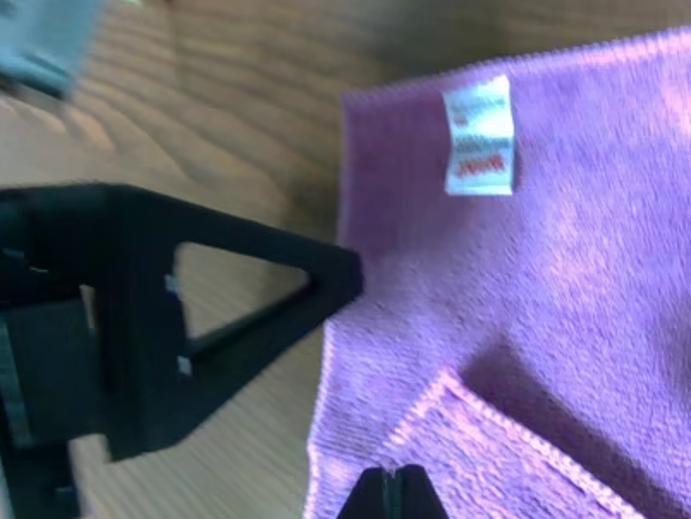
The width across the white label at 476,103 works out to 2 cm.
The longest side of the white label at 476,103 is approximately 4 cm.
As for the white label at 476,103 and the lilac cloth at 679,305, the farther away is the white label.
